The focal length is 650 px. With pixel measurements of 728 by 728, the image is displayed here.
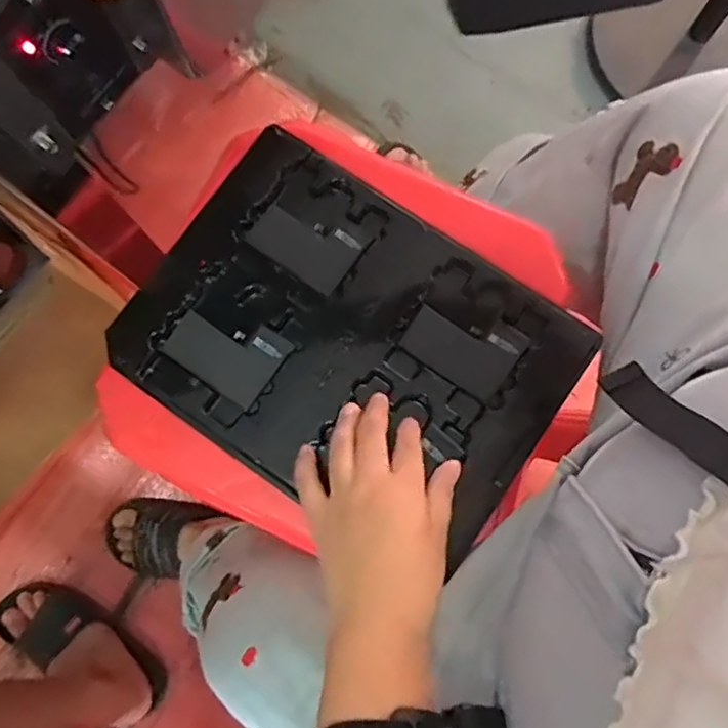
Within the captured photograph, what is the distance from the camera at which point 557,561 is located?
330mm

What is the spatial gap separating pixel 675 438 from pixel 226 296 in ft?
1.016

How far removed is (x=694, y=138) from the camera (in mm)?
494

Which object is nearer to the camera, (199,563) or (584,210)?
(584,210)

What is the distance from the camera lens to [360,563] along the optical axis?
0.359m

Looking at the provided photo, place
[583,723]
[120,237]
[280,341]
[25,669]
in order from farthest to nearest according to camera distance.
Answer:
1. [25,669]
2. [120,237]
3. [280,341]
4. [583,723]

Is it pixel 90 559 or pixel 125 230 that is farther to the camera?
pixel 90 559

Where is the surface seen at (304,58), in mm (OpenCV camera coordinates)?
(-101, -517, 1097)

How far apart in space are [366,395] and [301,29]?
0.837 m

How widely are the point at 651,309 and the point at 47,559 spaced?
2.938 feet

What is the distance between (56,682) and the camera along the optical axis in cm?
82.2

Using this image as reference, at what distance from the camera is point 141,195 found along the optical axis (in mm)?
1013

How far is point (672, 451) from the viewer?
308 mm

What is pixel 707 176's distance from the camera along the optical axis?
0.479 m

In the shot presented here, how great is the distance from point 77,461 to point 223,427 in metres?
0.606

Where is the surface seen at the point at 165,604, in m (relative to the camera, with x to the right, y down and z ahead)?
(-0.291, 0.353, 0.949)

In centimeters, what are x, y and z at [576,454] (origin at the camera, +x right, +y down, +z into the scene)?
(13.6, 5.8, 41.3)

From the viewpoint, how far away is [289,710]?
1.506 ft

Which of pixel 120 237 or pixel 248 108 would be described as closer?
pixel 120 237

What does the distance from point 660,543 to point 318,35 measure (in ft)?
3.373

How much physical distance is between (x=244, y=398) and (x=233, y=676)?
0.714ft

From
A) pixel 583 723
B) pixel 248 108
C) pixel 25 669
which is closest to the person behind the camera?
pixel 583 723

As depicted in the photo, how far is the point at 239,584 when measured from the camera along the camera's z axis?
55.5 centimetres
